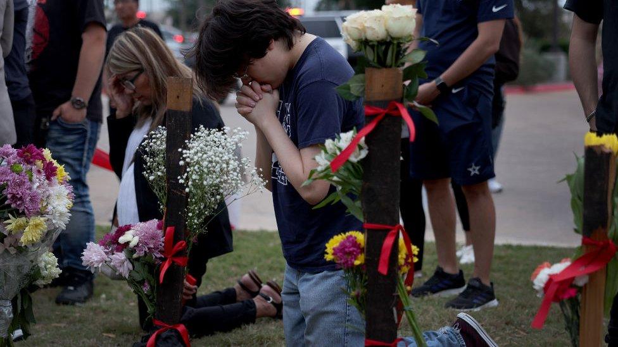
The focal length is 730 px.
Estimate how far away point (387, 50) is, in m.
1.924
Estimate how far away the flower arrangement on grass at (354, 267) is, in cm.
208.8
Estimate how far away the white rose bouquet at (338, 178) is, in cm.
202.9
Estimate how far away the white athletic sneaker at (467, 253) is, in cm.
506.6
